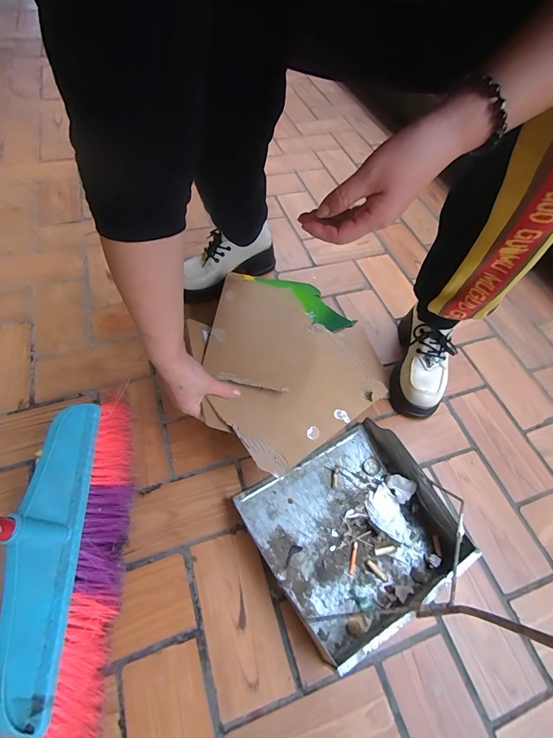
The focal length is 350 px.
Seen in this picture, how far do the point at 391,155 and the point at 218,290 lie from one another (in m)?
0.519

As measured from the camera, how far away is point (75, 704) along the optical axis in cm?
35.6

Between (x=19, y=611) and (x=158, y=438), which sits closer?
(x=19, y=611)

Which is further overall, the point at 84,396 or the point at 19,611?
the point at 84,396

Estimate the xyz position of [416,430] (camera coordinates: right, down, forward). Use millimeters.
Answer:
(251, 110, 625)

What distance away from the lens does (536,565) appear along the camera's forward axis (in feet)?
1.670

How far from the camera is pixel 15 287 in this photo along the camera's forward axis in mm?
728

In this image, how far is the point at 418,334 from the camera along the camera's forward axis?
0.611 meters

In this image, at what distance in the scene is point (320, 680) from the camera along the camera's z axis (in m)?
0.422

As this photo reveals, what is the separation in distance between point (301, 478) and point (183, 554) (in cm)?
20.5

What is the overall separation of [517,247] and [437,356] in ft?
0.798

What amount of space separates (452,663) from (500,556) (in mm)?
165

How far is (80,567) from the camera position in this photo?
15.95 inches

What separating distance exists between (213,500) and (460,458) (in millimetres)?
424

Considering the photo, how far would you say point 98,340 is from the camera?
68.8 cm

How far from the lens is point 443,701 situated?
41.7 cm

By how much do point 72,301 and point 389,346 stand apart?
66.6 centimetres

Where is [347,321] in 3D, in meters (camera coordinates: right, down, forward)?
(0.150, -0.102, 0.740)

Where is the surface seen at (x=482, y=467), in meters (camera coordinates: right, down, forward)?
(0.350, 0.167, 0.590)

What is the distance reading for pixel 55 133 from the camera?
0.998 meters

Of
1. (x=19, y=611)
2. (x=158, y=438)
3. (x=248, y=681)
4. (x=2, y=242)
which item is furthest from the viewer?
(x=2, y=242)

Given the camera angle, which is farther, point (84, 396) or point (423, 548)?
point (84, 396)

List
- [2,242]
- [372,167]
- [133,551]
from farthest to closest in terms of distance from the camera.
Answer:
[2,242], [133,551], [372,167]
